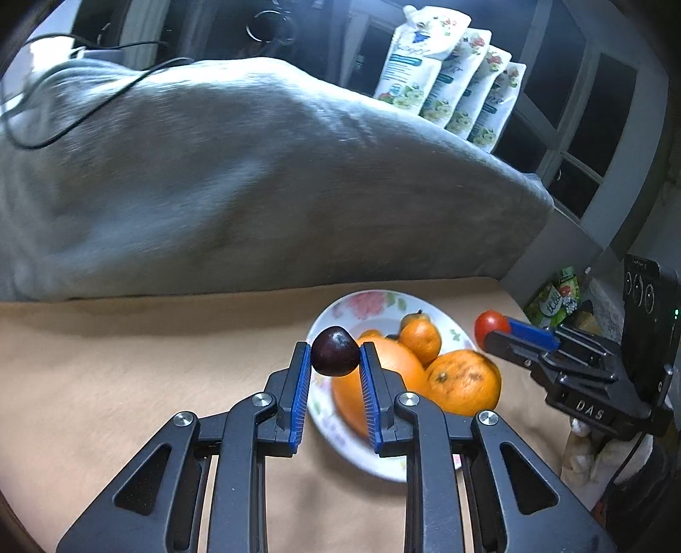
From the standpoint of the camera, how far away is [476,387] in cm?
15.7

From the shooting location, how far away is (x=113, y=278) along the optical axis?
14.5 centimetres

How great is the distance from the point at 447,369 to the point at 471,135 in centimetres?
44.7

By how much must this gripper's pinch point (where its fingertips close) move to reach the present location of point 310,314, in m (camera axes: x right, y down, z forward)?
(-0.023, -0.006, 0.107)

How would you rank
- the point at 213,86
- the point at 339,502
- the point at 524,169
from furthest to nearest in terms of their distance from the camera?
the point at 524,169 → the point at 339,502 → the point at 213,86

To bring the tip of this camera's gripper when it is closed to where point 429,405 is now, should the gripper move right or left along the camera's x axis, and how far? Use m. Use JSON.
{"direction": "right", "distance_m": 0.031}

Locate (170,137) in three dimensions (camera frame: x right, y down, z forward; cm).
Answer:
(-9.9, -8.8, 11.7)

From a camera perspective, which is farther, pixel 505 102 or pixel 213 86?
pixel 505 102

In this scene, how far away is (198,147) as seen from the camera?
0.418 ft

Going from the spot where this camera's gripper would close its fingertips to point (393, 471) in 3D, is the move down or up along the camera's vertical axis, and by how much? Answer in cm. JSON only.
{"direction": "down", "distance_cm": 9.0}

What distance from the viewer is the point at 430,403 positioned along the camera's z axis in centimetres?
7.6

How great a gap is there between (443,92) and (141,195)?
0.434 meters

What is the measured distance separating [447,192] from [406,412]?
0.217 metres

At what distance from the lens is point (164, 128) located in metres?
0.112

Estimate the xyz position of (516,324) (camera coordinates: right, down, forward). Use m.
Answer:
(0.147, 0.034, 0.174)

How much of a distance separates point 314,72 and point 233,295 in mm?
901

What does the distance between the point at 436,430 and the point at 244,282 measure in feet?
0.589

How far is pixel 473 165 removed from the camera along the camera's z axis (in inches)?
8.36

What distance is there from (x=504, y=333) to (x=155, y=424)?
257mm

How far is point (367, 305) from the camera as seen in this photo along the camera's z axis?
247 mm

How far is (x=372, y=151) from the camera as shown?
169mm

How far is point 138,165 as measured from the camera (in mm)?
116

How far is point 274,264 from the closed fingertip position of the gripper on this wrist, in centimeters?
9.9

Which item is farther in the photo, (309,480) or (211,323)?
(211,323)

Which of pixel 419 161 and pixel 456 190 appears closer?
pixel 419 161

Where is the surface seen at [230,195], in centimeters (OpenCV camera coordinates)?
(-6.6, -5.5, 14.9)

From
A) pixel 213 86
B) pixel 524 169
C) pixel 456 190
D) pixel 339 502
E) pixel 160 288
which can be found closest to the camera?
pixel 213 86
